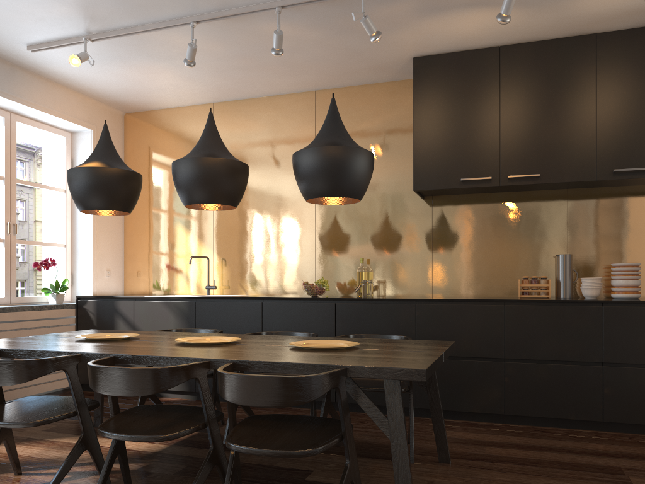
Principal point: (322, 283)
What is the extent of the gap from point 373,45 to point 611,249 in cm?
242

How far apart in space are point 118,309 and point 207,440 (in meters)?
2.00

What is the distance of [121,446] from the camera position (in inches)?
102

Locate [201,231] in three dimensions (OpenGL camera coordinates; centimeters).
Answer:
(-121, 52, -555)

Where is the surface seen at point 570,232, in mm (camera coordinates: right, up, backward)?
(1980, 413, -4449)

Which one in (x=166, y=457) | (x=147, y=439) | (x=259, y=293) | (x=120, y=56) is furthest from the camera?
(x=259, y=293)

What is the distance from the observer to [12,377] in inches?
94.0

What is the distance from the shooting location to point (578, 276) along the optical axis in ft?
14.5

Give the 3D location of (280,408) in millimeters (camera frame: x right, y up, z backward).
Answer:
(-335, -998, -4459)

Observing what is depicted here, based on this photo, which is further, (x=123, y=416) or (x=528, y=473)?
(x=528, y=473)

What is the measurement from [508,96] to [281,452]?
3.31 metres

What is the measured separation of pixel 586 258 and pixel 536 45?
1.67 metres

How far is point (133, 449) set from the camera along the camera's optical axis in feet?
11.0

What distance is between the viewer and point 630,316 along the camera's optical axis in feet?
12.1

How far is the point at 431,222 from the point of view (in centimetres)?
481

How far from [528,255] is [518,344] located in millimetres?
968

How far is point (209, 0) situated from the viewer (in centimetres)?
353

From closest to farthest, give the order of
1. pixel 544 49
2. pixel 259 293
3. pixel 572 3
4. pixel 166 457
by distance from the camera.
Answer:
pixel 166 457 → pixel 572 3 → pixel 544 49 → pixel 259 293

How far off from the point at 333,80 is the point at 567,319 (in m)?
2.79

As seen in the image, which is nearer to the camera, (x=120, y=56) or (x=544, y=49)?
(x=544, y=49)

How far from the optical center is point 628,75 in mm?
3894

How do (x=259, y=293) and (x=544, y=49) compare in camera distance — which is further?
(x=259, y=293)

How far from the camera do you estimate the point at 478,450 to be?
10.9ft
